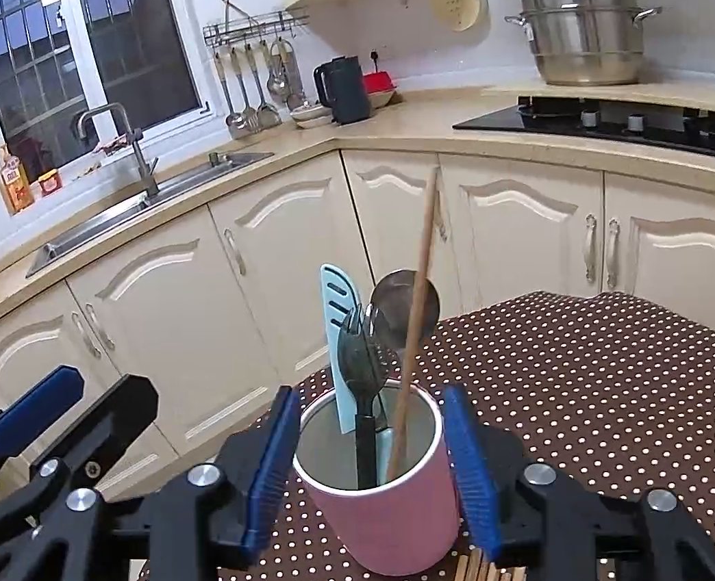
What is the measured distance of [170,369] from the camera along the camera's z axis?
108.1cm

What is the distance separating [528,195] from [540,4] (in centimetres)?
42.7

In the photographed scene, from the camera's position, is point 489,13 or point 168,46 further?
point 168,46

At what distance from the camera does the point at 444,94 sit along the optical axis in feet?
4.766

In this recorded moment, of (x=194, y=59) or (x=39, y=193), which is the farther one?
(x=194, y=59)

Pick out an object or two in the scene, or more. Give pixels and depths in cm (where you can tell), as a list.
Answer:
- dark slotted spoon (359,360): 22.8 cm
- pink cup (390,497): 17.6 cm
- wooden chopstick (418,305)
- brown dotted tablecloth (644,415): 26.4 cm

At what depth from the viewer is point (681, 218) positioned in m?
0.508

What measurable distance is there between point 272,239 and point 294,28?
39.97 inches

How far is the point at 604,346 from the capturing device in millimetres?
341

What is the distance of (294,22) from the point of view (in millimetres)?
1502

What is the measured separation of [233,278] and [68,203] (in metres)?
0.767

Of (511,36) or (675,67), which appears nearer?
(675,67)

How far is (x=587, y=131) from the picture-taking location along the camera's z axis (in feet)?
2.129

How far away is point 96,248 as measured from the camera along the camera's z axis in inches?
34.79

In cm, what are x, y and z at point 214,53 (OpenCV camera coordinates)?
(-56.0, -91.2, 137.7)

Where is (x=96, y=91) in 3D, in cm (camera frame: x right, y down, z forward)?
(-98.2, -74.1, 123.2)

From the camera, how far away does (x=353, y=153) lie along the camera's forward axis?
1151 millimetres

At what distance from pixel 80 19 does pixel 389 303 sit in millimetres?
1711
